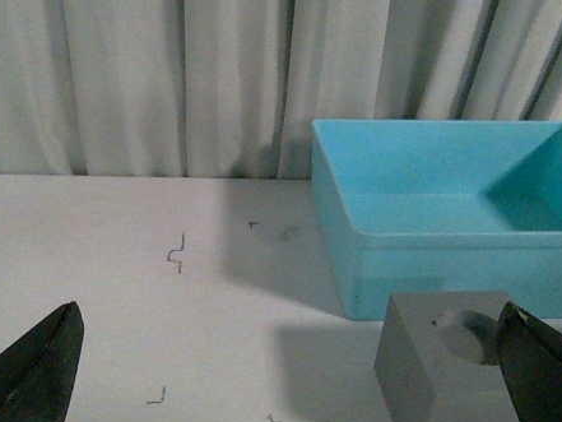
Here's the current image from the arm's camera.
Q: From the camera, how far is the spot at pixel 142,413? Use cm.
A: 37.2 cm.
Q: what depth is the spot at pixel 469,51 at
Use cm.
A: 60.8 cm.
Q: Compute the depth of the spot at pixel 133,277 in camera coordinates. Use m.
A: 0.499 m.
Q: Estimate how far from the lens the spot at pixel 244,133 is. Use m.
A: 0.637 m.
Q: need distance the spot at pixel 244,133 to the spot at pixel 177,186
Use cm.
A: 10.9 cm.
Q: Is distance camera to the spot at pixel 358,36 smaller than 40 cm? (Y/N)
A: N.
